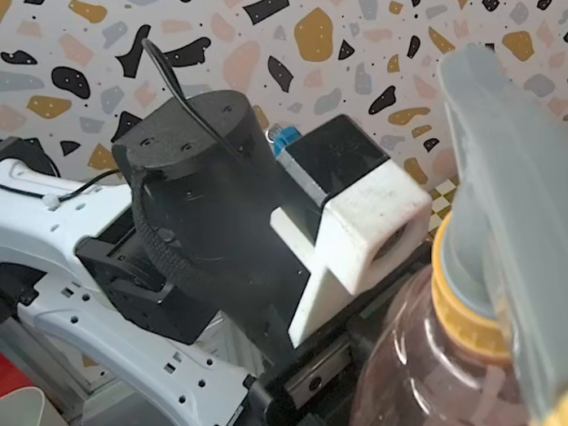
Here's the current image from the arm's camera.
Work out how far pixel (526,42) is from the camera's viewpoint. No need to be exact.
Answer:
77 cm
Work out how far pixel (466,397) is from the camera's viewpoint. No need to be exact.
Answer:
13 cm
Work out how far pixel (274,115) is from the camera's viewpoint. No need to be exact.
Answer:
76 cm
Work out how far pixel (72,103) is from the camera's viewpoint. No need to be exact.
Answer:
70 cm
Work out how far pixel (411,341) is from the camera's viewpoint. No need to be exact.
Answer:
14 cm
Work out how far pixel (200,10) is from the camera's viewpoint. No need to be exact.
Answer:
68 cm
